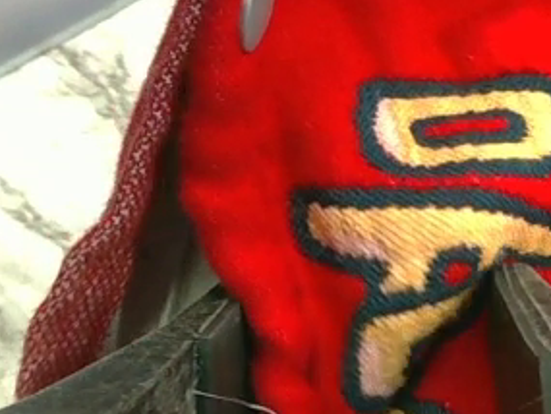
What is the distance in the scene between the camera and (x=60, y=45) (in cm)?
73.7

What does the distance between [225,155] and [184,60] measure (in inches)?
0.63

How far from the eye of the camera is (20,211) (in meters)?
0.653

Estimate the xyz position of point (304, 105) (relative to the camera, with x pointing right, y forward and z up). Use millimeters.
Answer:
(5, 128, 17)

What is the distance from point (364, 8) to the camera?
12.7cm

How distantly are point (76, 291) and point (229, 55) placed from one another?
4.7 centimetres

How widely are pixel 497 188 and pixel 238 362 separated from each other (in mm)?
52

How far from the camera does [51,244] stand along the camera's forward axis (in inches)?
25.23

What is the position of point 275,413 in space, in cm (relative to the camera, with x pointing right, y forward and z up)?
(0.0, 12.8, -3.4)

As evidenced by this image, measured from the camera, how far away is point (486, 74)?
135mm

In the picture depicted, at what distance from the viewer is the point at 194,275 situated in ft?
0.452

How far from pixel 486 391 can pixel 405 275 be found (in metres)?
0.027

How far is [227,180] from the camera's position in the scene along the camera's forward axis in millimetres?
124

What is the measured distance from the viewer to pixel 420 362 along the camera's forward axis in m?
0.136

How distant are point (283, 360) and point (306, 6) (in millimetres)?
58

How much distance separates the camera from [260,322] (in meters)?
0.127

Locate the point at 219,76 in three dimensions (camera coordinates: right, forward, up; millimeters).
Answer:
(-8, 117, 20)

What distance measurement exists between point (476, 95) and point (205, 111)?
49 mm
